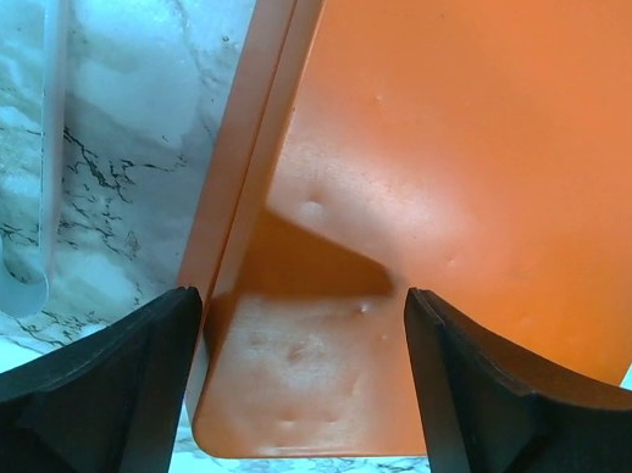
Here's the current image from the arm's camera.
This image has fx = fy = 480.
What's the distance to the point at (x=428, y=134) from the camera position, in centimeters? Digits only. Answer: 14
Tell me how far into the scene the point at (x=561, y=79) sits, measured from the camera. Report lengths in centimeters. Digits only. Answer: 15
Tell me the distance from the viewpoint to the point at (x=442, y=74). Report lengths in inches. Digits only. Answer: 5
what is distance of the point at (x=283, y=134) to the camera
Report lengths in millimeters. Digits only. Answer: 123
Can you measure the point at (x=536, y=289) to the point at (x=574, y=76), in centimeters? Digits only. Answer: 8
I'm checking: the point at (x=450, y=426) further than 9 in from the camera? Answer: No
